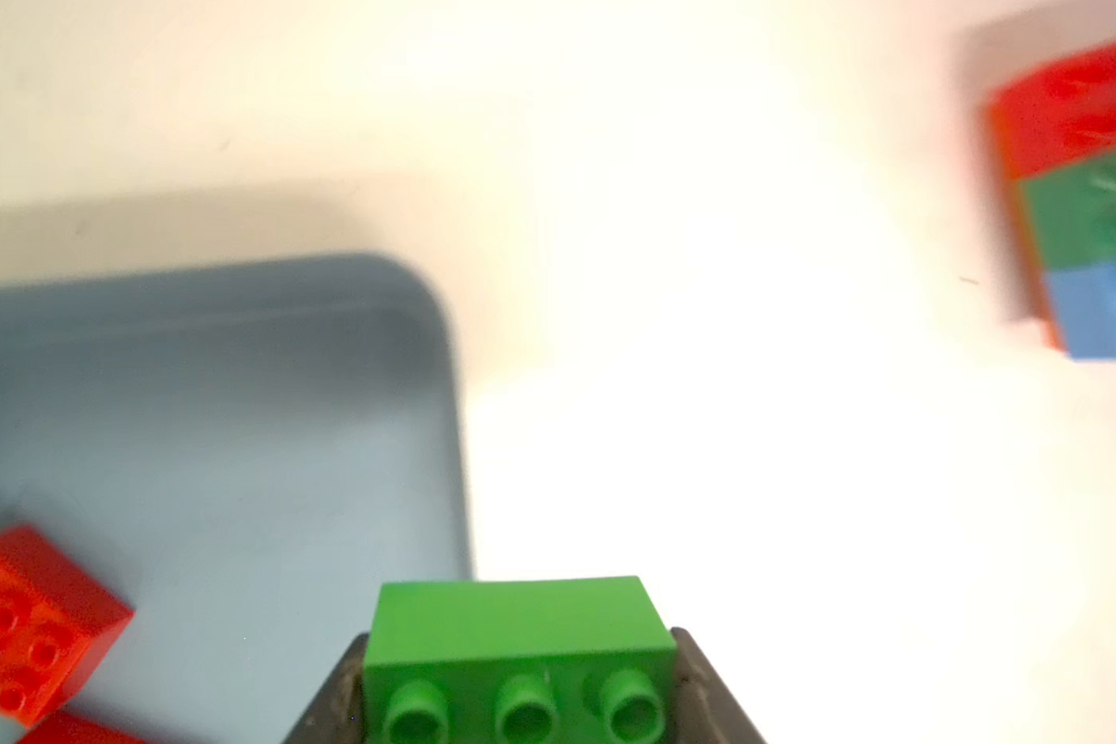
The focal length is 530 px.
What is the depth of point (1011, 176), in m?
0.20
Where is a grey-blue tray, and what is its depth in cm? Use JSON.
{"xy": [214, 423], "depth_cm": 18.9}
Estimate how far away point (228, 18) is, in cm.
19.2
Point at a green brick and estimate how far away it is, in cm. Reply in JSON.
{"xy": [514, 676], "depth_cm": 7.5}
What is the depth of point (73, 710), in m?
0.18
